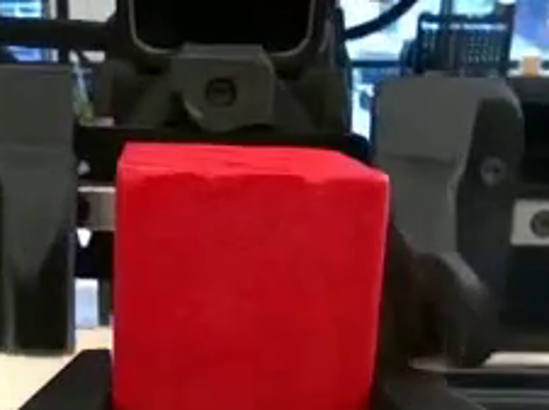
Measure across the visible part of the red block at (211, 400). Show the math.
Physical size ≈ 2.9 cm
Edges: (114, 397), (366, 406)
Apparent size = √((366 - 114)² + (406 - 397)²) = 252 px
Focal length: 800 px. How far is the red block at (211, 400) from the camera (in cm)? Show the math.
Distance from the camera = focal length · physical size / apparent size = 800 · 2.9 / 252 = 9.2 cm
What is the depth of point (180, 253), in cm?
8.8
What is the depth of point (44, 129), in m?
0.150
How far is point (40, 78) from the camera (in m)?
0.152
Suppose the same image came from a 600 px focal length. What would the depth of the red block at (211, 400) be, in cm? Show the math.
Distance from the camera = focal length · physical size / apparent size = 600 · 2.9 / 252 = 6.9 cm
